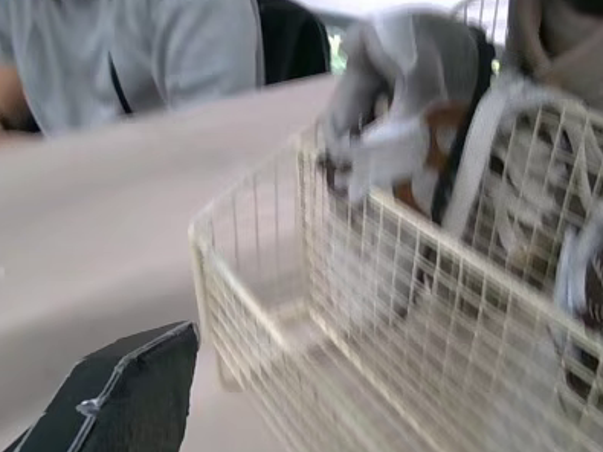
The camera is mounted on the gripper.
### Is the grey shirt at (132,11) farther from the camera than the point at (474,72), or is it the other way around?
The grey shirt at (132,11)

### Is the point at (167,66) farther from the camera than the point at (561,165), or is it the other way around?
The point at (167,66)

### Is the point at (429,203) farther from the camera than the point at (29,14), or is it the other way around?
The point at (29,14)

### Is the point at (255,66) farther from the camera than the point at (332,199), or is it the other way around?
The point at (255,66)

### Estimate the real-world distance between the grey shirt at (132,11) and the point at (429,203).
Approx. 74.8 cm

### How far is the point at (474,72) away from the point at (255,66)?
Approx. 65.5 cm

